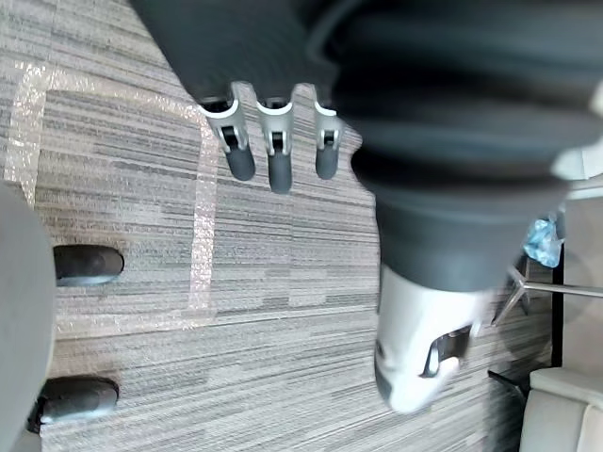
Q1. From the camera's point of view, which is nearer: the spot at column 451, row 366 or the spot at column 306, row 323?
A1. The spot at column 451, row 366.

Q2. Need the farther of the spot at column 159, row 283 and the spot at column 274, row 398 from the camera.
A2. The spot at column 274, row 398.

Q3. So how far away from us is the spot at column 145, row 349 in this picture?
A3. 53.1 cm.

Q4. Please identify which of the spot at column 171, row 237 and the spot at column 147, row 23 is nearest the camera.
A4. The spot at column 147, row 23.

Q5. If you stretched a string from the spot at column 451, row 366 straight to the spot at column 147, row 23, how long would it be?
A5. 10.9 cm.

